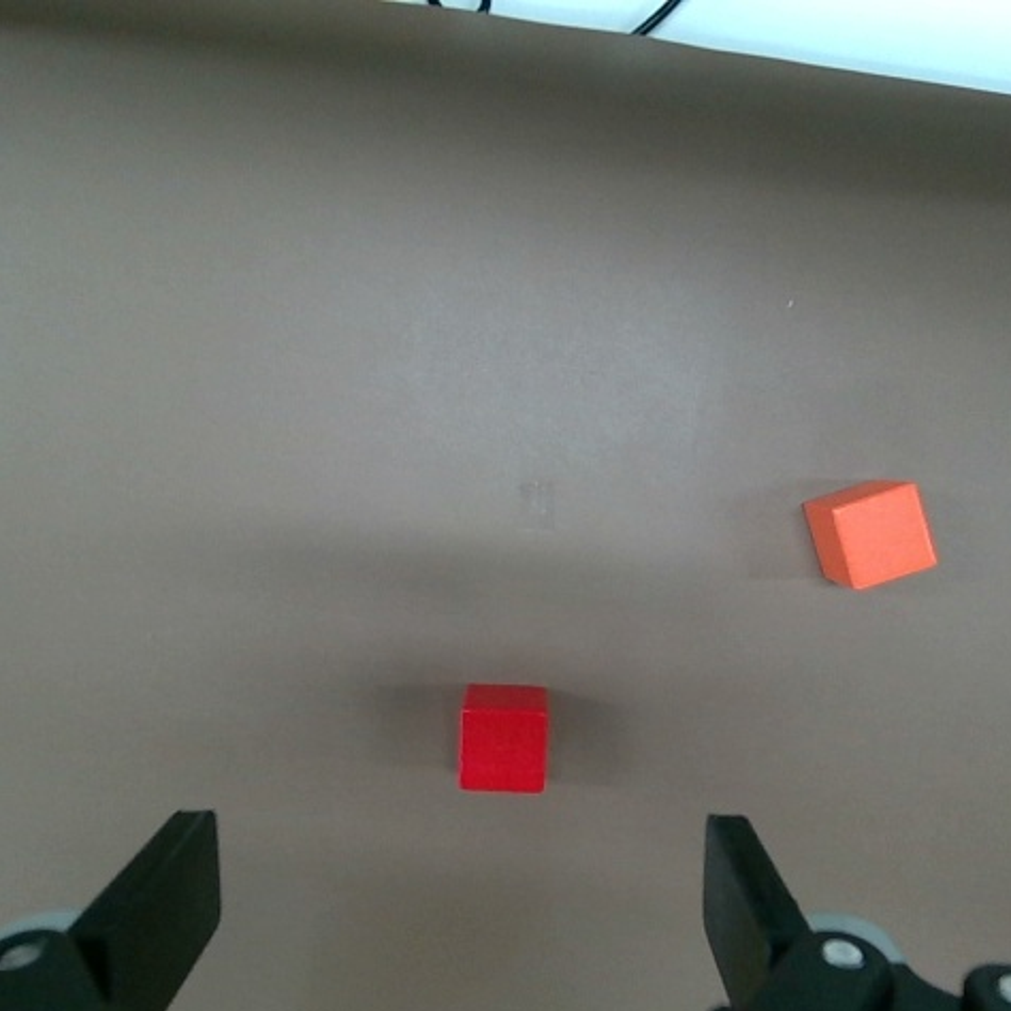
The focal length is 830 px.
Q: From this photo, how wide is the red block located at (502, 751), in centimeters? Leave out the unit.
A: 4.8
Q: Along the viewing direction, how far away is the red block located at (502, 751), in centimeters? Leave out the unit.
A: 46.8
